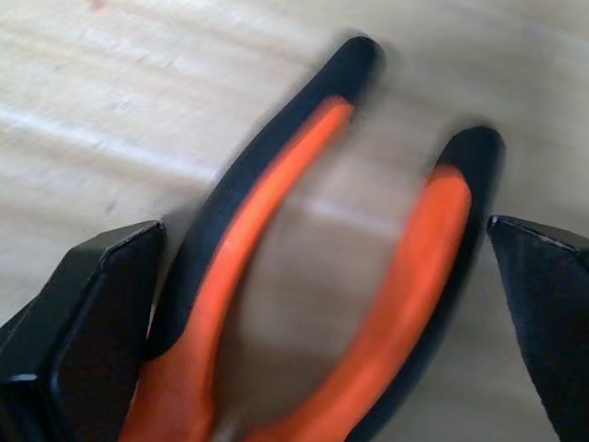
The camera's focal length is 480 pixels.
### What distance separates point (x=333, y=349) from the camera?
a) 454 mm
b) 274 mm
c) 100 mm
d) 165 mm
c

### What's the difference between how far point (x=218, y=139) is and how far point (x=203, y=379) is from the camera? Roughly is fine.
22 mm

### Estimate how far from the lens point (x=403, y=268) is.
a) 151 mm
b) 98 mm
b

